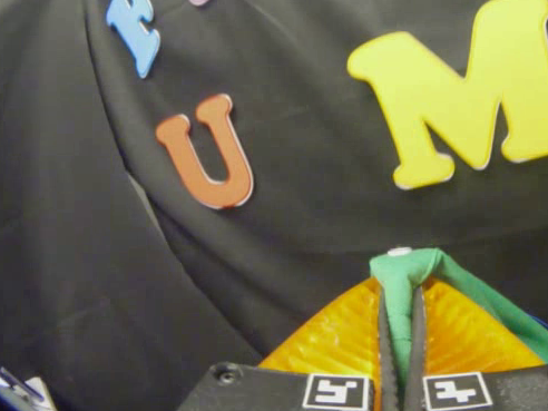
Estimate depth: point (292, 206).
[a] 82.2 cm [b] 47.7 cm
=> [a]
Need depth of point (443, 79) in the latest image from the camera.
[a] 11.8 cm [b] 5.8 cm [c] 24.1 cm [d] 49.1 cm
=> [d]
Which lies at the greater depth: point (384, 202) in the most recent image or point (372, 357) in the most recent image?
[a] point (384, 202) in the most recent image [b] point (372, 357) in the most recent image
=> [a]
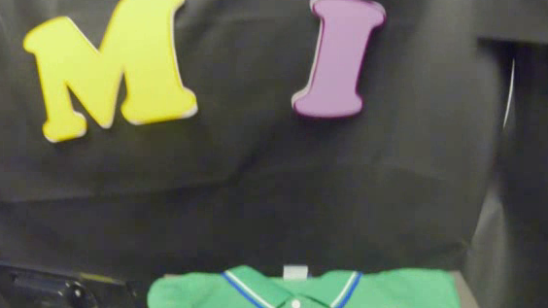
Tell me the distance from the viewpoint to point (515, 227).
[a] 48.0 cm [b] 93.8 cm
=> [a]
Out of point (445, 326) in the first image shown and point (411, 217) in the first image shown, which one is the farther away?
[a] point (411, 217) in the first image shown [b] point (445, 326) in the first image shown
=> [a]
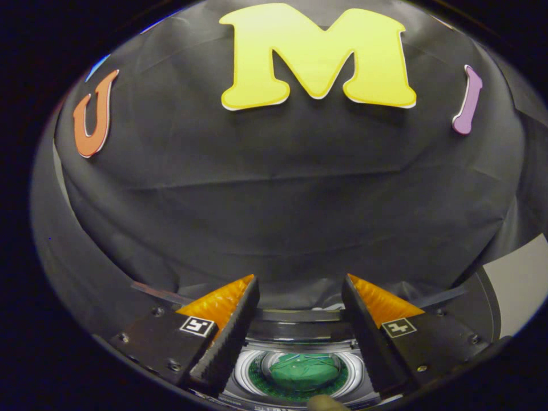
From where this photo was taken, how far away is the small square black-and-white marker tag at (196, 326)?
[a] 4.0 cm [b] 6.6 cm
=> [b]
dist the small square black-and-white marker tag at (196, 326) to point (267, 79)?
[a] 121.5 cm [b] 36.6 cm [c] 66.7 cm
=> [b]
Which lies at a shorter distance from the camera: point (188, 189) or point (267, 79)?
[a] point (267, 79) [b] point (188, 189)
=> [a]
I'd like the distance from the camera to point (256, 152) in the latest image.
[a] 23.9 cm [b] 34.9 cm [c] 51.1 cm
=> [b]
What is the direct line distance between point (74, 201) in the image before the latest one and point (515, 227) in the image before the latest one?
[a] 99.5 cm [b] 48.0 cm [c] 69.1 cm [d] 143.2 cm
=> [a]
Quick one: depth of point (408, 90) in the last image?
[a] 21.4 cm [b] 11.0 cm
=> [a]
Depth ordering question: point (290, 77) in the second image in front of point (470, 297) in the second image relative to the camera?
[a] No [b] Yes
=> [a]
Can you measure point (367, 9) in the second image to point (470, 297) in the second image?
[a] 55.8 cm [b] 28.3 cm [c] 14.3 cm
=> [a]
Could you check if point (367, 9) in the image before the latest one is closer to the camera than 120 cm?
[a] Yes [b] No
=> [a]
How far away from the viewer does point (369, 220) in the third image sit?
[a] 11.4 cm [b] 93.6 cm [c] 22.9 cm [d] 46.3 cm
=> [d]
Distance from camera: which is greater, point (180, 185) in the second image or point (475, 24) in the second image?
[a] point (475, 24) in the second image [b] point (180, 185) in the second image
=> [b]
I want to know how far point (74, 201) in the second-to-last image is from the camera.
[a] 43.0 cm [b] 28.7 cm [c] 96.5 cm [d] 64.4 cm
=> [d]
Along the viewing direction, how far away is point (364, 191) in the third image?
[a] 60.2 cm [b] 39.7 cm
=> [b]
